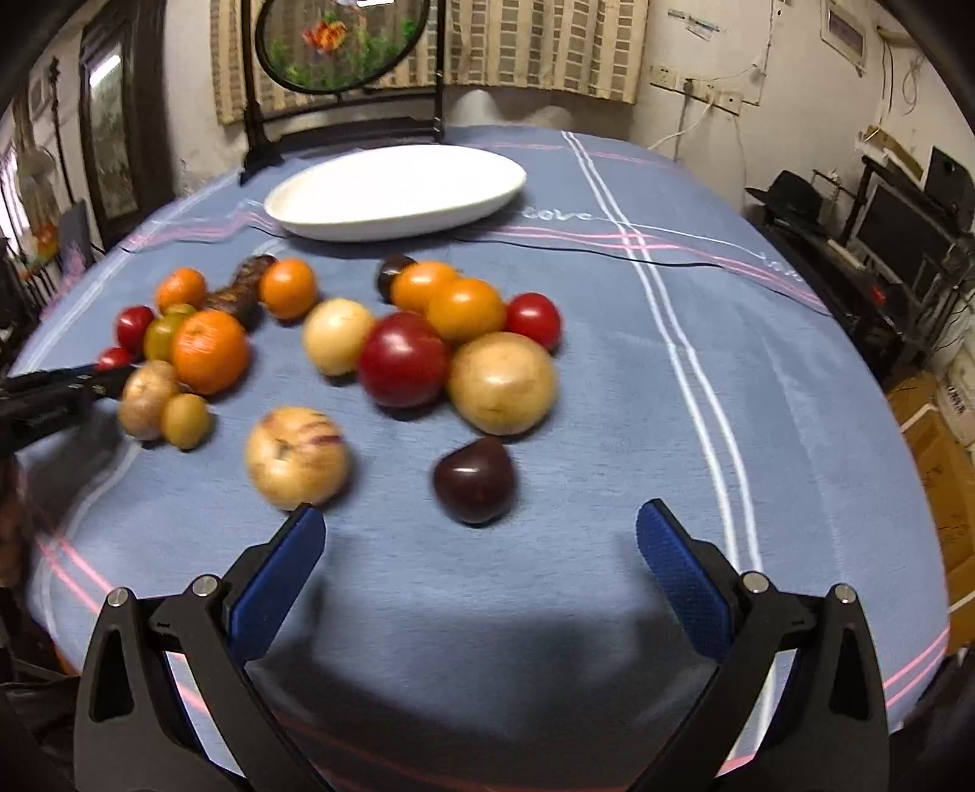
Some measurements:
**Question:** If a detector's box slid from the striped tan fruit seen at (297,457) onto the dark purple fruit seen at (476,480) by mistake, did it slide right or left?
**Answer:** right

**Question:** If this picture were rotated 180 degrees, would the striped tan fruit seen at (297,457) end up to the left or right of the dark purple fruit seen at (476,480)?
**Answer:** right

